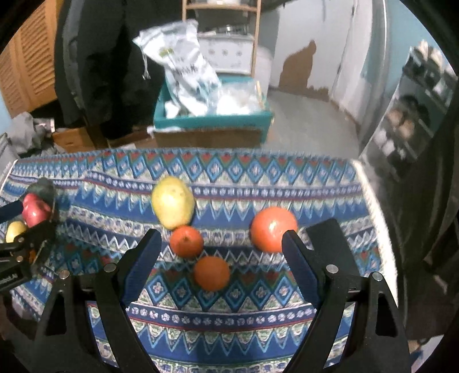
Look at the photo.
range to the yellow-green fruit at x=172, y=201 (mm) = 228
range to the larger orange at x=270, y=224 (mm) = 224
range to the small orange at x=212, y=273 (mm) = 196
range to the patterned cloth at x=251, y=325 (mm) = 177
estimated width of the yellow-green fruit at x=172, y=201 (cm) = 6
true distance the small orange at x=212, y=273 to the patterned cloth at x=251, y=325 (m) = 0.09
